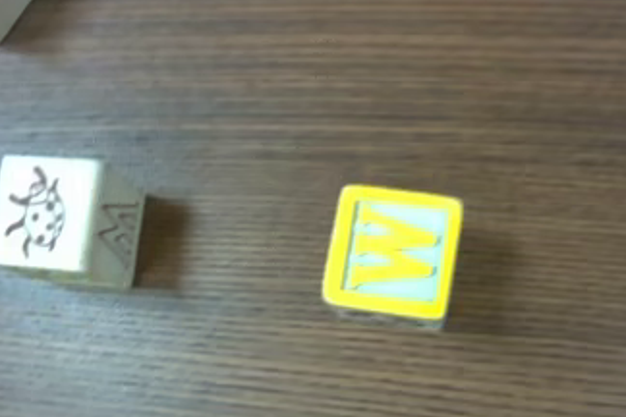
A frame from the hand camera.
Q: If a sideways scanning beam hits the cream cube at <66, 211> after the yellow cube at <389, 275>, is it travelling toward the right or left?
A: left
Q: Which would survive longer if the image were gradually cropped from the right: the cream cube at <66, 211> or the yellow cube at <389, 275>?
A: the cream cube
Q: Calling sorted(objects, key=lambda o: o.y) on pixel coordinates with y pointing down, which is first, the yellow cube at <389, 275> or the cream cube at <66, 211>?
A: the cream cube
